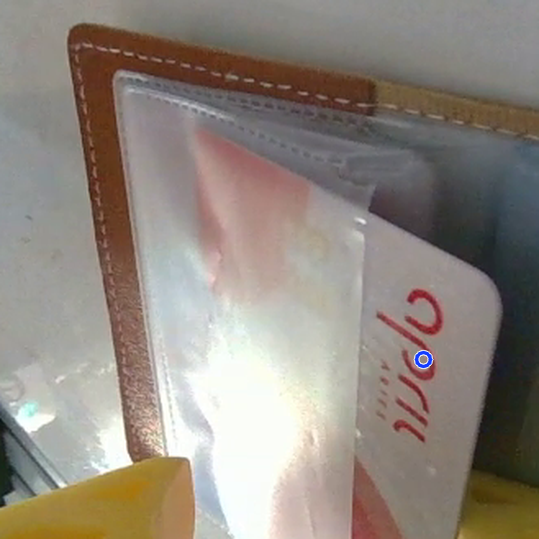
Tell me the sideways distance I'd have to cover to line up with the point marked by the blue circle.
right by 1.2cm
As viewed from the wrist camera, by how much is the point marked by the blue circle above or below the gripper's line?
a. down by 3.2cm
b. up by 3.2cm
b
